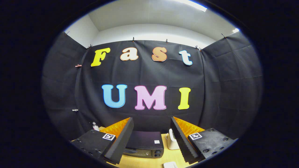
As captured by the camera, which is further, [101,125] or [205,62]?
[205,62]

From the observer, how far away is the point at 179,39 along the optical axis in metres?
1.006

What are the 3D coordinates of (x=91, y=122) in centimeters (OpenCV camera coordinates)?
(-86.1, 57.9, 72.4)

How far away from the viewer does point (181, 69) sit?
0.929m

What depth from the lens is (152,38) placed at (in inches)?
38.48

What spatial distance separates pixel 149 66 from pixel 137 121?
0.775 metres

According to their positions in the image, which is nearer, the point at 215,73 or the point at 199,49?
the point at 215,73

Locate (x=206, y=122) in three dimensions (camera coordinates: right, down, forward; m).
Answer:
(0.776, 0.581, 0.765)

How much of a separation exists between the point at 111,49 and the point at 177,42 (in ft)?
3.437

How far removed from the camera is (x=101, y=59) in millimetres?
868

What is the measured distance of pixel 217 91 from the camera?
72.4 centimetres

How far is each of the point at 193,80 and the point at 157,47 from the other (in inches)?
28.28

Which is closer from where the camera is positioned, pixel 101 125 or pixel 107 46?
pixel 101 125

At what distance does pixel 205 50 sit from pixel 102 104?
1.771m

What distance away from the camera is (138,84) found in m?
0.876

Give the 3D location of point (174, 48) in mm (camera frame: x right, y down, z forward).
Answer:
(342, -660, 968)

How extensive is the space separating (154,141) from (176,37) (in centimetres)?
157.2

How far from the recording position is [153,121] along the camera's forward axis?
82.4 cm

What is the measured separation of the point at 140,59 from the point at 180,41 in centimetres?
77.9

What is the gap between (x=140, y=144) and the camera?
316 millimetres

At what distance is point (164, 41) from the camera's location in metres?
0.977
